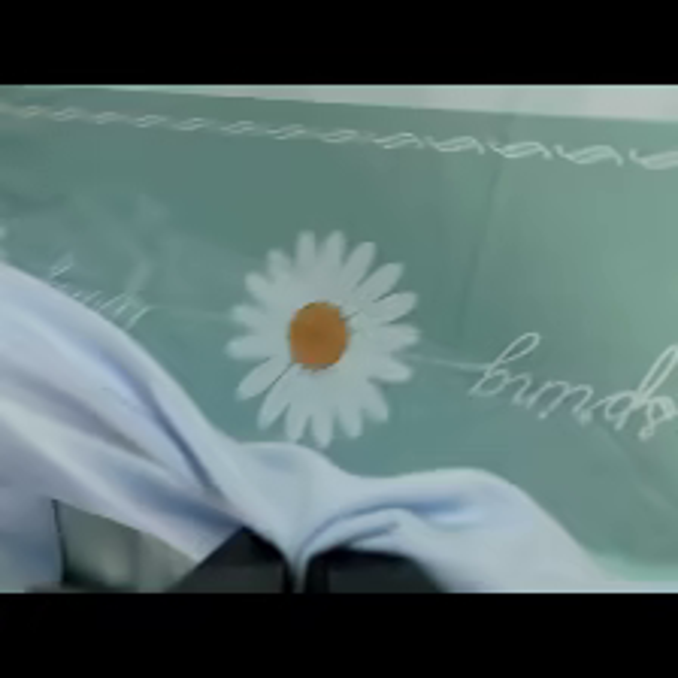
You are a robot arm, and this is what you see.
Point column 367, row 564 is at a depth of 143 millimetres.
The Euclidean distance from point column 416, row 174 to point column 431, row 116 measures 33 millimetres.
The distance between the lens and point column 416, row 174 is 407 millimetres.
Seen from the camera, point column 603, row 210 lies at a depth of 367 millimetres.
